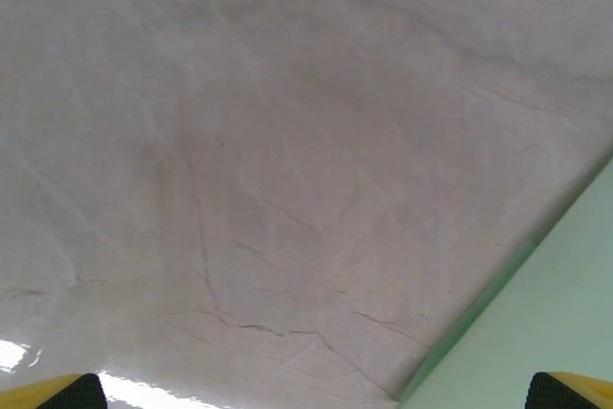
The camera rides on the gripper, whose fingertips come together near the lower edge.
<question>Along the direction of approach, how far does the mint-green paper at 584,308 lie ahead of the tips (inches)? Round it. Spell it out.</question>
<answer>four inches</answer>
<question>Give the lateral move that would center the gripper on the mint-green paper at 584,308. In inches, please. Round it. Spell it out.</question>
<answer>five inches to the right</answer>
